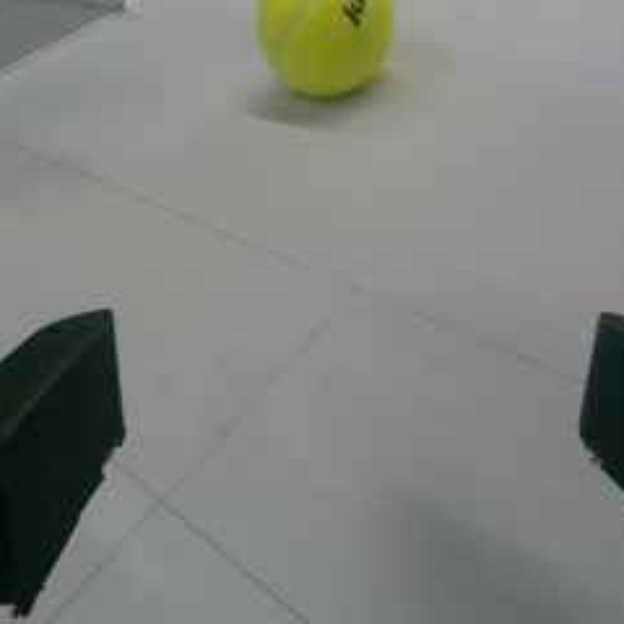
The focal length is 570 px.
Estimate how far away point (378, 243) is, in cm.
21.1
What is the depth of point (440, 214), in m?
0.215
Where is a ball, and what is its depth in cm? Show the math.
Location: (328, 42)
Edge pixels: (261, 49), (388, 49)
Span in pixels = 388 − 261 = 127 px
Real span ≈ 6.0 cm
Distance from the camera = focal length × real span ÷ span in pixels = 570 × 6.0 ÷ 127 = 26.9 cm
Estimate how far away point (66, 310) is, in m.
0.214
